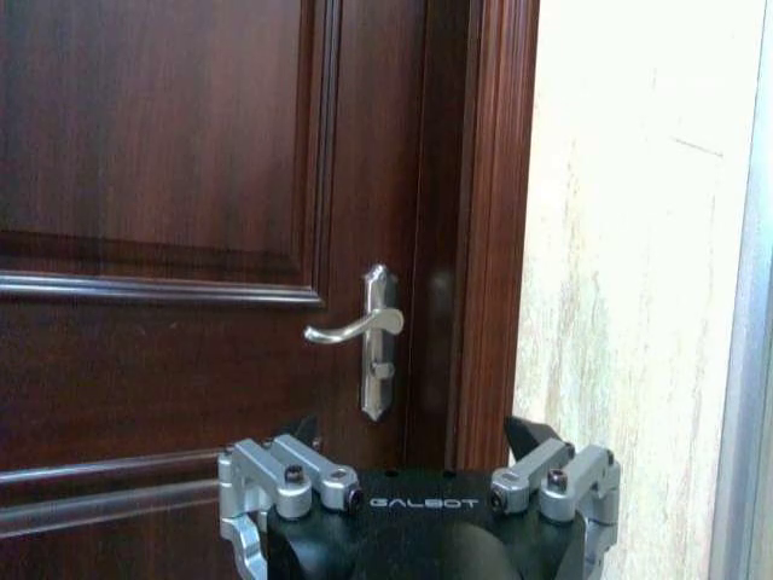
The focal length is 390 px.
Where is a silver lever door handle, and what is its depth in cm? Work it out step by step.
Location: (384, 319)
Endpoints: (304, 334), (402, 319)
Size in the image = √((402 − 304)² + (334 − 319)²) = 99 px
Real size ≈ 11.6 cm
Depth = focal length × real size ÷ size in the image = 390 × 11.6 ÷ 99 = 45.7 cm
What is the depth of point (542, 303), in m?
0.489
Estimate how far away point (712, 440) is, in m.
0.657
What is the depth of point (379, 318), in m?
0.456
